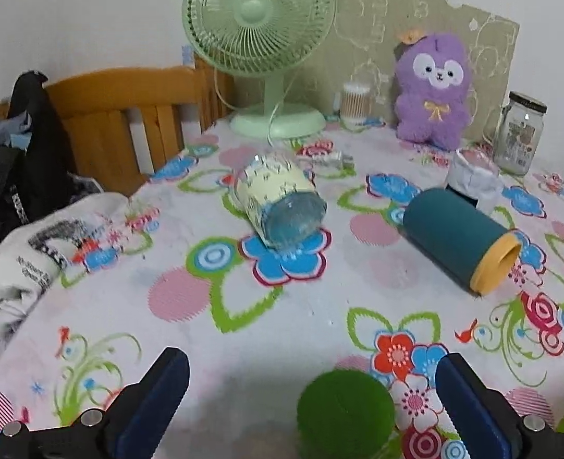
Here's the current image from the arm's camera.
<question>So how far is the green desk fan at (x=260, y=34) from the cream sleeve at (x=272, y=179) in inches?</question>
<answer>~10.0 in</answer>
<question>What's the camera depth reading for the spot at pixel (x=251, y=74) in inches?</question>
<answer>The depth is 17.8 in.</answer>
<question>the spot at pixel (x=559, y=262) or the green desk fan at (x=260, y=34) nearer to camera</question>
<answer>The spot at pixel (x=559, y=262), by the look of it.</answer>
<question>So how much further back is the cream sleeve at (x=272, y=179) than the green cup at (x=345, y=414), then in inches?</question>
<answer>It's 5.7 in farther away.</answer>
<question>depth of the purple plush toy at (x=435, y=88)
Measure in inches.</question>
<answer>Around 18.3 in.</answer>
<question>Tell me how far into the scene the white paper-wrapped container at (x=474, y=174) sits, measured from the camera. Measure in inches.</question>
<answer>About 11.3 in.</answer>
